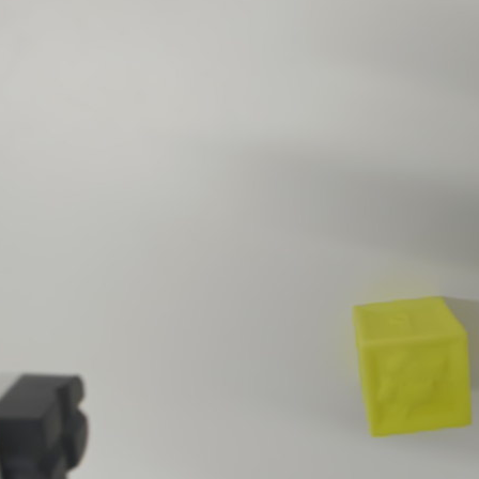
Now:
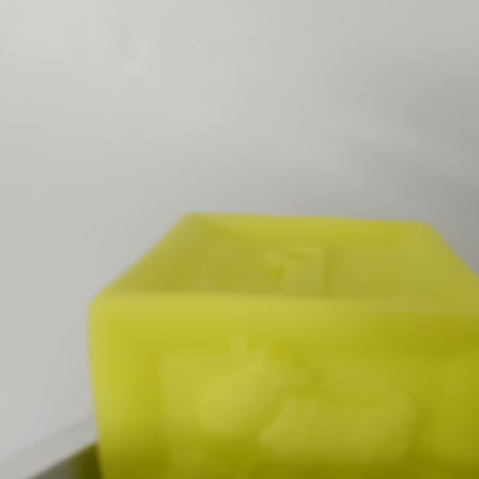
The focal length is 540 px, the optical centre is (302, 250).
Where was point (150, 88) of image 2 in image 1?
[228, 281]
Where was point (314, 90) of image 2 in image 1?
[404, 254]
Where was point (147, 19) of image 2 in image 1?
[216, 215]
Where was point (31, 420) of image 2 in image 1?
out of view
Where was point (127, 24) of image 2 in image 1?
[197, 222]
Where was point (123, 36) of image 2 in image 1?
[194, 236]
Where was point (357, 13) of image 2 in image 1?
[441, 170]
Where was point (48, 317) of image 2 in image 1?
out of view
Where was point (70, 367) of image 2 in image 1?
out of view
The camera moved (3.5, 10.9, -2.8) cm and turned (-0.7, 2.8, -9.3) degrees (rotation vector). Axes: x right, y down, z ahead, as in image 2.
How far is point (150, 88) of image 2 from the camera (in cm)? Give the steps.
Same point in image 1: (228, 281)
Lens distortion: small
Without the rotation = (228, 281) rotated by (0.7, -2.8, 9.3) degrees = (198, 260)
Disparity in y = 260 - 88 = 172 px
Pixels from centre = 260 - 250 = 10 px
Depth = (focal length · move down - pixels from centre · move ahead) / disparity = (540 · 10.9 - 10 · (-2.8)) / 172 = (5886 - (-28)) / 172 = 5914 / 172 = 34.4 cm
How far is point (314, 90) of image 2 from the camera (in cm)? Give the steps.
Same point in image 1: (404, 254)
Lens distortion: small
Without the rotation = (404, 254) rotated by (0.7, -2.8, 9.3) degrees = (376, 262)
Disparity in y = 262 - 90 = 172 px
Pixels from centre = 262 - 250 = 12 px
Depth = (focal length · move down - pixels from centre · move ahead) / disparity = (540 · 10.9 - 12 · (-2.8)) / 172 = (5886 - (-33.6)) / 172 = 5919.6 / 172 = 34.4 cm
